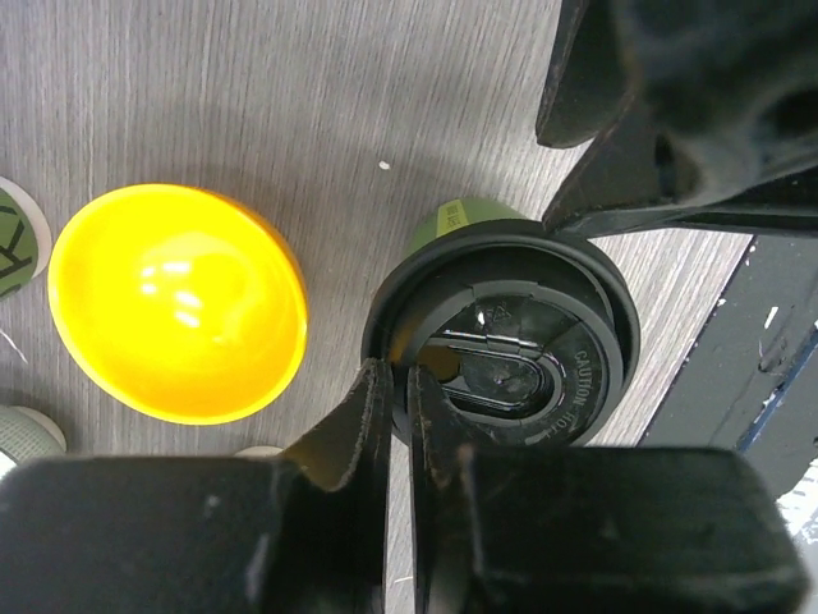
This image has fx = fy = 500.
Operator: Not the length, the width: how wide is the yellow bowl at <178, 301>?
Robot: approx. 0.112 m
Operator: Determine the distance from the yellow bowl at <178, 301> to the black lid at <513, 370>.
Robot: approx. 0.180 m
